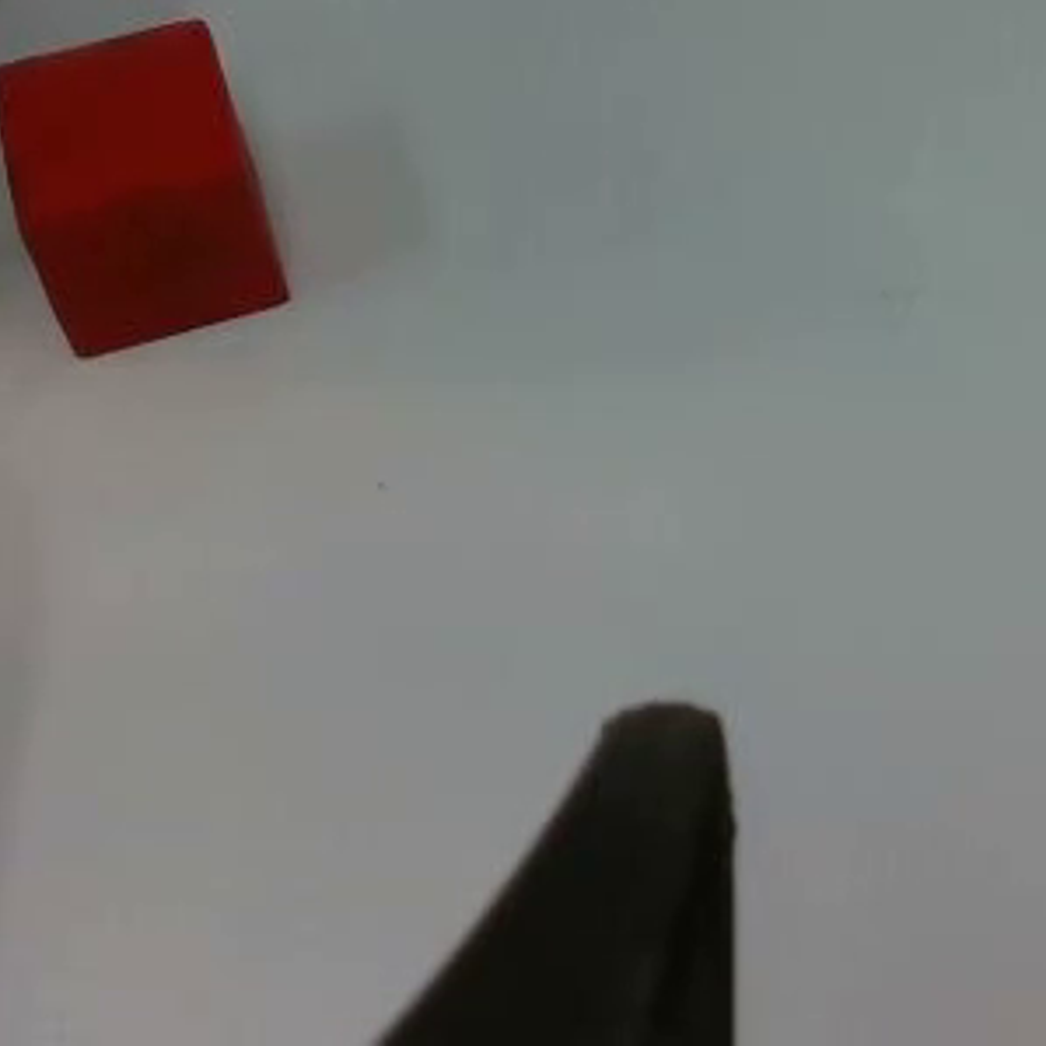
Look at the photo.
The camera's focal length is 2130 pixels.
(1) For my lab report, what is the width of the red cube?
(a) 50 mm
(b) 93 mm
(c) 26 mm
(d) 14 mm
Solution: a
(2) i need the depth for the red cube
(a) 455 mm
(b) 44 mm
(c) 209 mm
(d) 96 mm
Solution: a
